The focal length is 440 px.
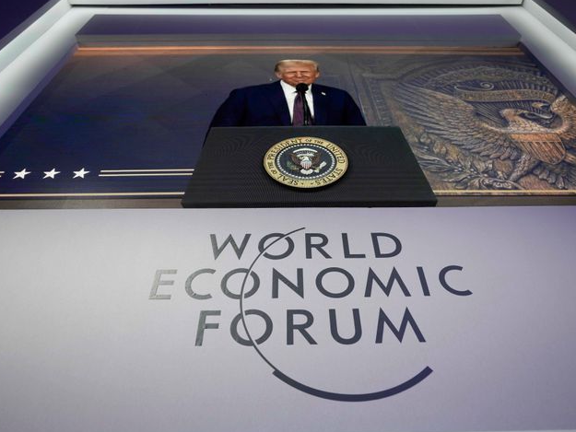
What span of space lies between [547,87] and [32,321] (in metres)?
4.02

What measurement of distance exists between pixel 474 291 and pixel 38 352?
1.92m

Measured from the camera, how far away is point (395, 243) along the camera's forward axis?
224 cm

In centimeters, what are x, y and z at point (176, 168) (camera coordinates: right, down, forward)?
(-72, -31, 282)

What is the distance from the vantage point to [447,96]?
3.54 m

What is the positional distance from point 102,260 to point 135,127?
1.35m

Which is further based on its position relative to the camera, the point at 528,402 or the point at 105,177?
the point at 105,177

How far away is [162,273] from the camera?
210 cm

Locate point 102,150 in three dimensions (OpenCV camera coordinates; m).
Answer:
(-1.25, -0.44, 2.96)

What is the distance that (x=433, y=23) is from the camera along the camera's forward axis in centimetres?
463

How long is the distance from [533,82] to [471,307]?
2649 mm

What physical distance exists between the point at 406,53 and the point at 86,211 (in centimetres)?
319

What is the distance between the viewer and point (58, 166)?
9.24ft

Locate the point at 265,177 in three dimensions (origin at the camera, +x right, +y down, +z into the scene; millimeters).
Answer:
(-119, -208, 2353)

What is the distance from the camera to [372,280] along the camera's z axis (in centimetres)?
207

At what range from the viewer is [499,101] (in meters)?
3.47

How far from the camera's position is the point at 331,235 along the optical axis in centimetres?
226

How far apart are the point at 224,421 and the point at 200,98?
8.43ft

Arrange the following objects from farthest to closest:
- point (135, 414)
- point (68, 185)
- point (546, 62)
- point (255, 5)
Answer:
point (255, 5) > point (546, 62) > point (68, 185) > point (135, 414)

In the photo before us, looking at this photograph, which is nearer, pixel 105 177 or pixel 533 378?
pixel 533 378

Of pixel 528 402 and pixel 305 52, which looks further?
pixel 305 52

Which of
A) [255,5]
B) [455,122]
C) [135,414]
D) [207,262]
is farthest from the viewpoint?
[255,5]

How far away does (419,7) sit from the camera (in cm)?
501
